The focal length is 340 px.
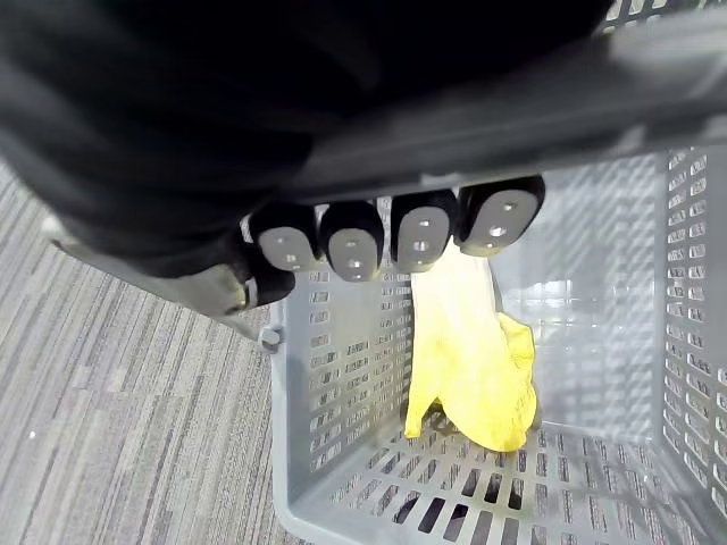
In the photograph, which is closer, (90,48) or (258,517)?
(90,48)

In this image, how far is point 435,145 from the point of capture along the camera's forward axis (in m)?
0.06

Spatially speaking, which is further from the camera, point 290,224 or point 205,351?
point 205,351

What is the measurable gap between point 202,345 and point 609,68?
0.92 m

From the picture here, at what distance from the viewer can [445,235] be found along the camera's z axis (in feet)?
0.30

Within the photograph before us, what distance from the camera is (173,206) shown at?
0.06 m

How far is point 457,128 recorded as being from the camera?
0.06 meters

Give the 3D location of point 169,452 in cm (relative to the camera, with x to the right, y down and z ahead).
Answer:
(-41.0, 37.0, 76.1)

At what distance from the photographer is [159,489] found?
28.90 inches

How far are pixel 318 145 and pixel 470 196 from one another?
42 millimetres

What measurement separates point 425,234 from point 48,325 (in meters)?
1.24

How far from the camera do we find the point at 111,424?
810mm

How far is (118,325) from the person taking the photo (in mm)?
927

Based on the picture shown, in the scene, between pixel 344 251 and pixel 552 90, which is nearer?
pixel 552 90

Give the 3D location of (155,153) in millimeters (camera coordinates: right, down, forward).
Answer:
(-30, -20, 51)

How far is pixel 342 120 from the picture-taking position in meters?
0.06

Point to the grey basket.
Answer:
(342, 397)

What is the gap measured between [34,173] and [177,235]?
2.2 cm
